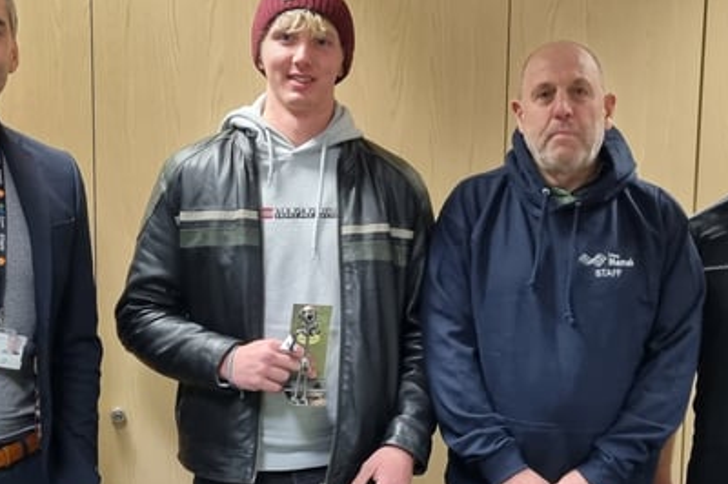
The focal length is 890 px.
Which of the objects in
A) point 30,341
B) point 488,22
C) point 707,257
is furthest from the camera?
point 488,22

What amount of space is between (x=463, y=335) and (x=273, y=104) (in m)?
0.61

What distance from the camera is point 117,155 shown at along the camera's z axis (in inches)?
88.6

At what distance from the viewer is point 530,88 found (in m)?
1.86

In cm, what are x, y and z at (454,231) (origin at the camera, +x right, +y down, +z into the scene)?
(19, -2, 186)

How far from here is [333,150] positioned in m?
1.86

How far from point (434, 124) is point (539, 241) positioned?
747 mm

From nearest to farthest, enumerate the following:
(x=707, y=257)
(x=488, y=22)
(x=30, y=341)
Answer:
(x=30, y=341), (x=707, y=257), (x=488, y=22)

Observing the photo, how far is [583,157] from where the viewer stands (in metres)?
1.80

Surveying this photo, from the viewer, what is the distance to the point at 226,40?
7.53ft

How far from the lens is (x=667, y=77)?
8.49 feet

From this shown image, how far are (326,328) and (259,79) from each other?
2.86ft

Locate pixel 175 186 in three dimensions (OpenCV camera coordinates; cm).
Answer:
(-38, -11, 181)

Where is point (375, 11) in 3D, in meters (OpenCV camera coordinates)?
(0.03, -0.60, 2.39)

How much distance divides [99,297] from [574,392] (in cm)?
121

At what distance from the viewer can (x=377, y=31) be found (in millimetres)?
2395

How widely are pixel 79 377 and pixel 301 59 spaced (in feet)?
2.48

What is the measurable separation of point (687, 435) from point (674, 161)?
2.66 ft

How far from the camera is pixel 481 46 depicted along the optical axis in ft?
8.07

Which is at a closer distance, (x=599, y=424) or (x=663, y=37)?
(x=599, y=424)

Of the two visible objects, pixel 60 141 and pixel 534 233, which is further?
pixel 60 141

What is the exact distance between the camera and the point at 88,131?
224cm

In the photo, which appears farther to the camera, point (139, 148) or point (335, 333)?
point (139, 148)
